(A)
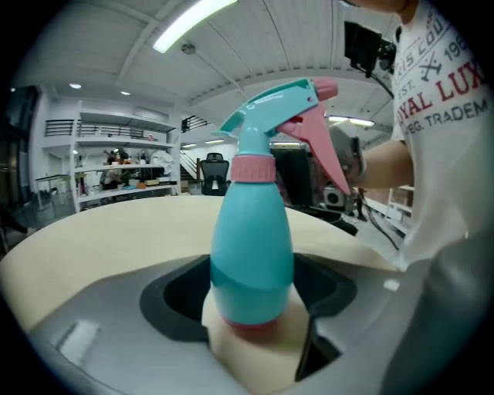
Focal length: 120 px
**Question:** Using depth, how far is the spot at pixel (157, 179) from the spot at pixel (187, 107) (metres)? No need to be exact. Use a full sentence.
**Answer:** The vector from the spot at pixel (157, 179) to the spot at pixel (187, 107) has a length of 2.2 metres.

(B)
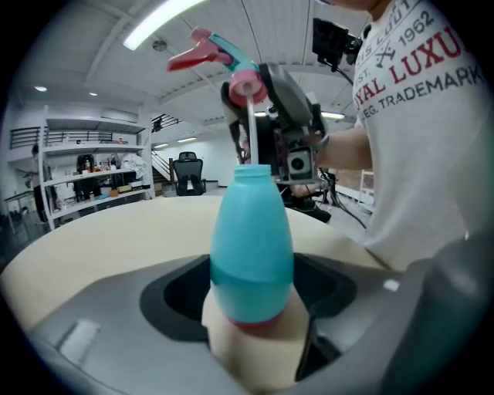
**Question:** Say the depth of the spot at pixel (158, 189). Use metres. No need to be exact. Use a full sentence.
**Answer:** Measured from the camera, the spot at pixel (158, 189) is 2.8 metres away.

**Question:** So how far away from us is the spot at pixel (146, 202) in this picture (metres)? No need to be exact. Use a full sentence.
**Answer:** The camera is separated from the spot at pixel (146, 202) by 0.5 metres.

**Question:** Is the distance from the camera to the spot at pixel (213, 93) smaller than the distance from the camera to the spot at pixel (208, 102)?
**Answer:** Yes

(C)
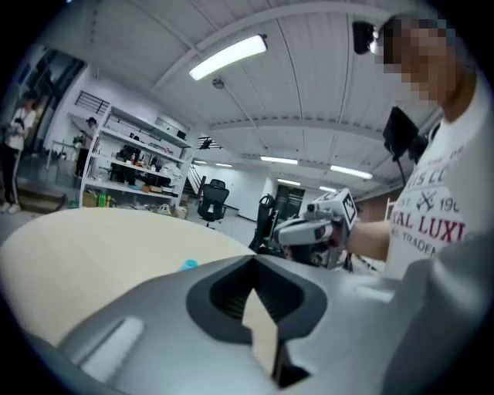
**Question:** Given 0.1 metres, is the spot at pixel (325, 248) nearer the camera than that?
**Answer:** No

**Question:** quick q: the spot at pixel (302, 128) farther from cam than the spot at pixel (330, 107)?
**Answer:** Yes

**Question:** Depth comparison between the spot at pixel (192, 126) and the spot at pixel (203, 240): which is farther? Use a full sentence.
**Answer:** Of the spot at pixel (192, 126) and the spot at pixel (203, 240), the more distant from the viewpoint is the spot at pixel (192, 126).

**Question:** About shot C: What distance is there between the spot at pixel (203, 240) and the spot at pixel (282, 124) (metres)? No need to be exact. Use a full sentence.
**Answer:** The real-world distance between the spot at pixel (203, 240) and the spot at pixel (282, 124) is approximately 2.6 metres.

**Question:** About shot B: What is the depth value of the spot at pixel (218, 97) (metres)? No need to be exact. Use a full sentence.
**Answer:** The picture puts the spot at pixel (218, 97) at a depth of 2.4 metres.

